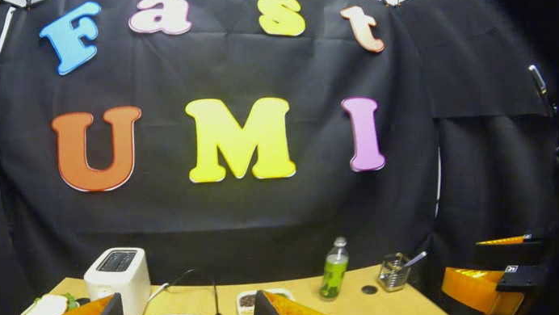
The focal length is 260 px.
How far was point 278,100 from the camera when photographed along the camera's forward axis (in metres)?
0.830

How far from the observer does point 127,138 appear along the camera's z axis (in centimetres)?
66.9

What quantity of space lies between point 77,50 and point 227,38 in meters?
0.521

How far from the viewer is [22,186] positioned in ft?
1.696

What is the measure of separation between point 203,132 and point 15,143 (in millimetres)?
666

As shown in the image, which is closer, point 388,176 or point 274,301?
point 274,301

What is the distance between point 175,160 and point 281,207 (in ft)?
1.214

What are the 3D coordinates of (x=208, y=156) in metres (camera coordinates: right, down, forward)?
(-0.210, -0.005, 0.751)

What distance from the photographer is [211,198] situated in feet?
2.438

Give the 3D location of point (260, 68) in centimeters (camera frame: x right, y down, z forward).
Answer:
(-4.4, -33.4, 81.5)

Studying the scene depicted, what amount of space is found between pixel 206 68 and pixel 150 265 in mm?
738

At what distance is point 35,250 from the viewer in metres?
0.518

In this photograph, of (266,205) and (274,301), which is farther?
(266,205)

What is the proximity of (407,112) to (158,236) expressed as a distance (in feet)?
3.531

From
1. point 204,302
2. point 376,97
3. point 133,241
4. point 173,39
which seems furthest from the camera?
point 376,97

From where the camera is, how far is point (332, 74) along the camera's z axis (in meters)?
0.896

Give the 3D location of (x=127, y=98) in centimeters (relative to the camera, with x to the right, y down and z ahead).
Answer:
(-44.9, -22.2, 67.8)

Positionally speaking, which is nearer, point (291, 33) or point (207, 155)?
point (207, 155)

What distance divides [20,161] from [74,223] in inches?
12.67

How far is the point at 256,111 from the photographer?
80.4 cm

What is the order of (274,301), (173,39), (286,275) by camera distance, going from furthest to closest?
(286,275), (173,39), (274,301)

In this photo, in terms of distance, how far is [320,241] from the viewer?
0.850 m

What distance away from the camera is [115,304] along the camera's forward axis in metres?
0.095
